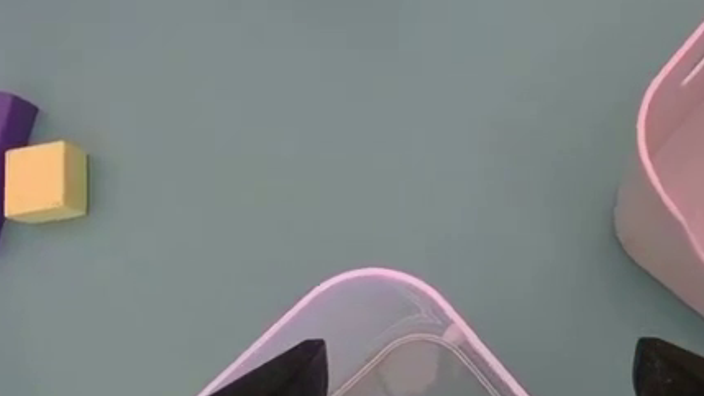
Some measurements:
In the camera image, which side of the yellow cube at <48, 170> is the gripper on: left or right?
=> right
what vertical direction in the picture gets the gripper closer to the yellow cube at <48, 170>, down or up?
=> up
